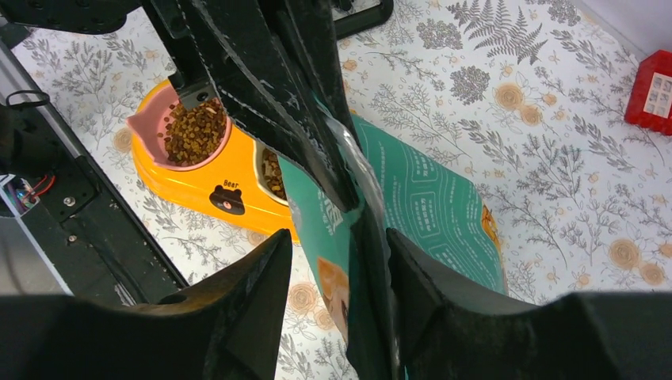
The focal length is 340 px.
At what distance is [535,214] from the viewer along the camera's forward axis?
0.468 metres

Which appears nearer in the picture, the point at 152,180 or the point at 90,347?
the point at 90,347

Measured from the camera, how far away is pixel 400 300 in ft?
0.364

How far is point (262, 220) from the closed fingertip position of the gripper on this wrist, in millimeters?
325

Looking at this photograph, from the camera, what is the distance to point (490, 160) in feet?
1.588

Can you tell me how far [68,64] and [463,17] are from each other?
634mm

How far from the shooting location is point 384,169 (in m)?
0.224

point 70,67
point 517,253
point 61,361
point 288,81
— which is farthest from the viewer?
point 70,67

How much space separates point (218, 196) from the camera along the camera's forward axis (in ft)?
1.488

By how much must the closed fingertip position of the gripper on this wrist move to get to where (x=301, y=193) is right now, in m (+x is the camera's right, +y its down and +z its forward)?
(-0.024, -0.019, 0.079)

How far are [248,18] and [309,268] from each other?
15.43 inches

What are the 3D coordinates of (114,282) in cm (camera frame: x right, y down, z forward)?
(-31.7, 12.5, 47.9)

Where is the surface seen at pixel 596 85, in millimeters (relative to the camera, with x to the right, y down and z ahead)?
(375, -158, 495)

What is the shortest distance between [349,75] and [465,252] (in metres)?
0.357

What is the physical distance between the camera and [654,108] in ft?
1.501

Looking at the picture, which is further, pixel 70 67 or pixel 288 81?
pixel 70 67

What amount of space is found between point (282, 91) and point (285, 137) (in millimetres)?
37

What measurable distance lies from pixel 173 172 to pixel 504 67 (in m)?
0.499

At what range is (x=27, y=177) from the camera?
48.9cm

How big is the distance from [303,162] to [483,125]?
0.413 meters

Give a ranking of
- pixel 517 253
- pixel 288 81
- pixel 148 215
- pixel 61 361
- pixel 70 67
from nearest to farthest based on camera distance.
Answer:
1. pixel 61 361
2. pixel 288 81
3. pixel 517 253
4. pixel 148 215
5. pixel 70 67

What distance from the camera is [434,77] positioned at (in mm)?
510

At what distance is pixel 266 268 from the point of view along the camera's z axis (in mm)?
101

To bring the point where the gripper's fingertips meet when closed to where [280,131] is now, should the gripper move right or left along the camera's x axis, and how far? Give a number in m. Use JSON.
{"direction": "left", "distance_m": 0.027}

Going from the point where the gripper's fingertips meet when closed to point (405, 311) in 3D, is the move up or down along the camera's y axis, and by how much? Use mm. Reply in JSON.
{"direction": "down", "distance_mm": 17}

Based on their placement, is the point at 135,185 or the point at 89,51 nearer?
the point at 135,185

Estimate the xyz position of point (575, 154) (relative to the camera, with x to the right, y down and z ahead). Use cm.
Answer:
(33.4, -5.5, 47.9)
